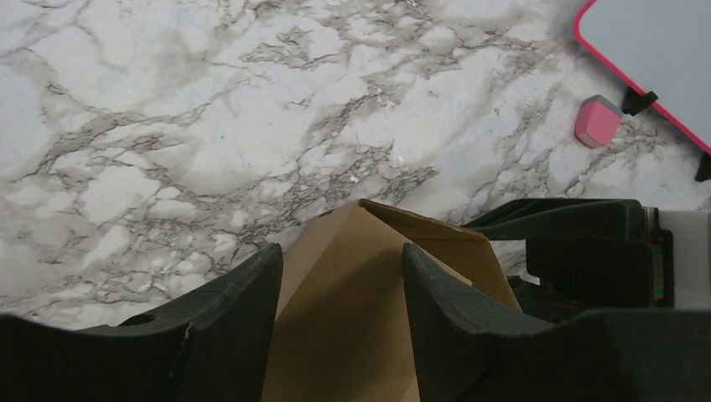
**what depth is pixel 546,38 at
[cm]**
43.3 centimetres or so.

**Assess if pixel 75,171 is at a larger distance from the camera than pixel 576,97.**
No

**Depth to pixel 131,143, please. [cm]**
30.1 centimetres from the camera.

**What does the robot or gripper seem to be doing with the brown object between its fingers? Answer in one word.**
Grasping

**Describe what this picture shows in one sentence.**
Dark gripper fingers are around a brown, cardboard-like object on a marbled surface, with another dark gripper-like device at the right, a small pink block, and part of a white board with a pink edge.

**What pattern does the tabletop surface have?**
White marble with grey veins

